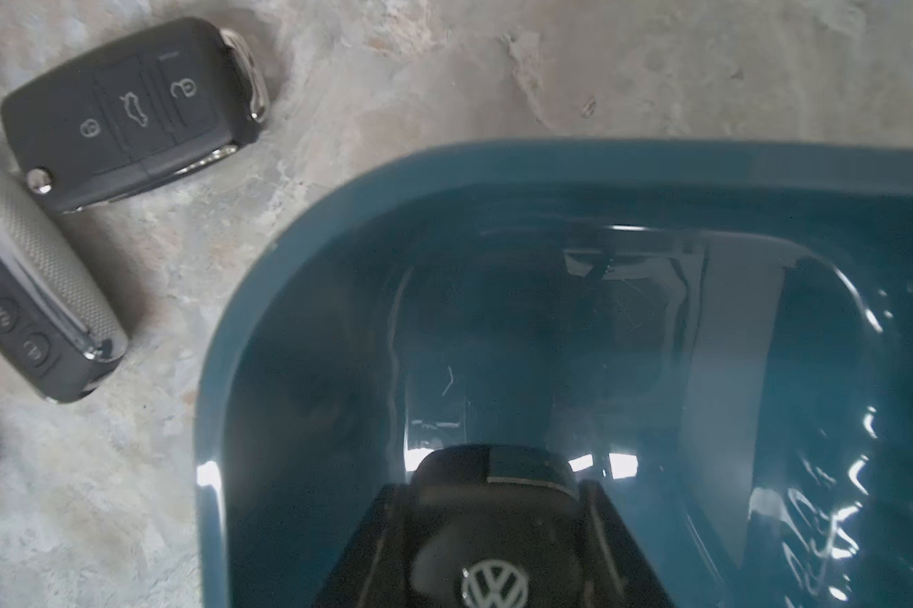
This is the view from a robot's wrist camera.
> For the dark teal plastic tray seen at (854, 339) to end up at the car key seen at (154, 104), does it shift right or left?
left
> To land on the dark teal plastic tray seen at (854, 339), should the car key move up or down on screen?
down
